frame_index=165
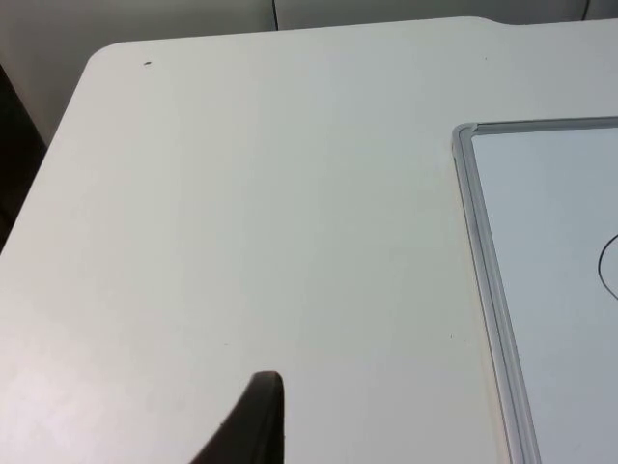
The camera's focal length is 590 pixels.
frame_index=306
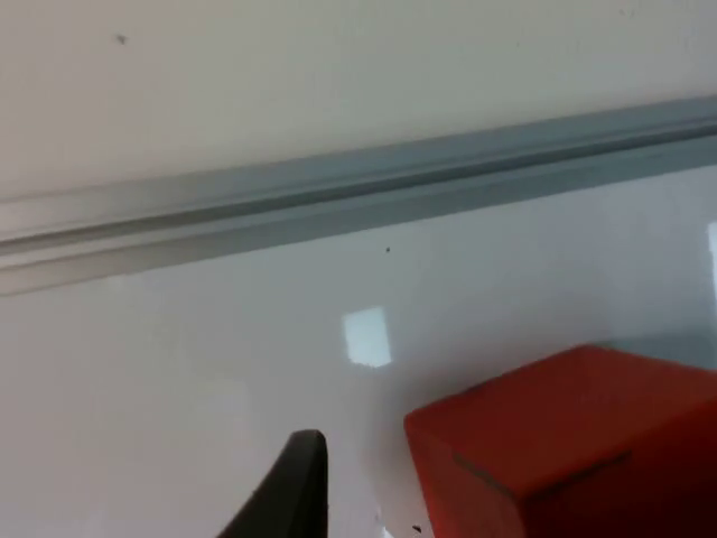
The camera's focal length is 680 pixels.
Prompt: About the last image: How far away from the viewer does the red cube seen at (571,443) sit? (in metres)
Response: 0.124

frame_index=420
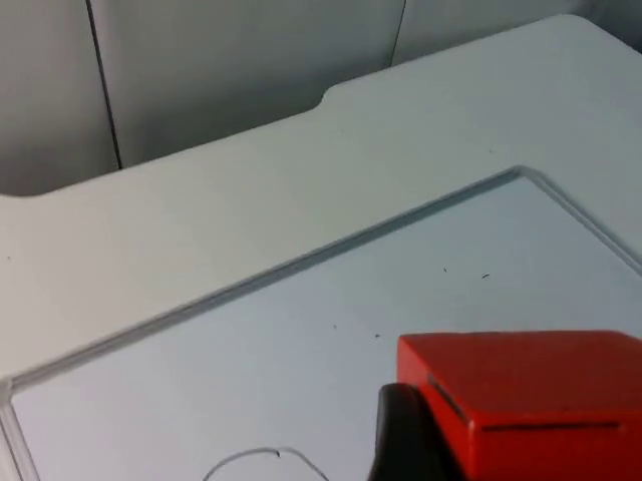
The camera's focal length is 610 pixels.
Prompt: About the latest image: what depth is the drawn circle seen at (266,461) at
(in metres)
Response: 0.457

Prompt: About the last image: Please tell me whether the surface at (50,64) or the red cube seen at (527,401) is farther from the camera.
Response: surface at (50,64)

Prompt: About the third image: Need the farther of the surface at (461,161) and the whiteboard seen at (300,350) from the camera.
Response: surface at (461,161)

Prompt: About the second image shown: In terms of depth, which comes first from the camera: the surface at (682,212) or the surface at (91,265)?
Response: surface at (91,265)

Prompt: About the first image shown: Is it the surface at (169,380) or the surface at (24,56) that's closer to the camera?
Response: surface at (169,380)

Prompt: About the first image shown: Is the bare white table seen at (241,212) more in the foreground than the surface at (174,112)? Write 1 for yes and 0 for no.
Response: 1

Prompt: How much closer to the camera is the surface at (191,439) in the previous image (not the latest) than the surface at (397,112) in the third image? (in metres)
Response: 0.630

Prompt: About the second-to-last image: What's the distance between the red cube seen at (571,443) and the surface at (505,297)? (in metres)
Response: 0.054

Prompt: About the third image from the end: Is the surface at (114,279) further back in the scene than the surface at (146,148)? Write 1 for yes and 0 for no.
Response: 0

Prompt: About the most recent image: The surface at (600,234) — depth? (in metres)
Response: 0.660

